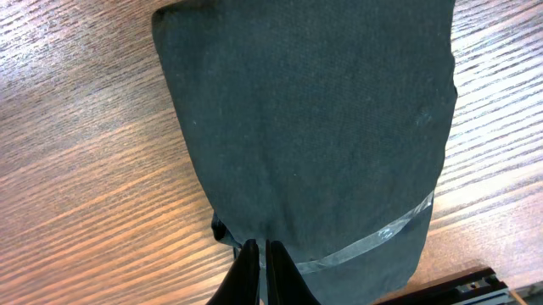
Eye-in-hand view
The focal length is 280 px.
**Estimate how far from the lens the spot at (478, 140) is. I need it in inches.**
about 6.6 in

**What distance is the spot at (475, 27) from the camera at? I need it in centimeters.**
about 13.1 cm

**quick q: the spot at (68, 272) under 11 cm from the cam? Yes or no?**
no

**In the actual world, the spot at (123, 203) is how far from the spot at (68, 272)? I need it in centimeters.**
about 8.2 cm

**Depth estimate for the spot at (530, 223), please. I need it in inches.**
about 8.7 in

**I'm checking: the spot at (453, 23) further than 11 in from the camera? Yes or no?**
no

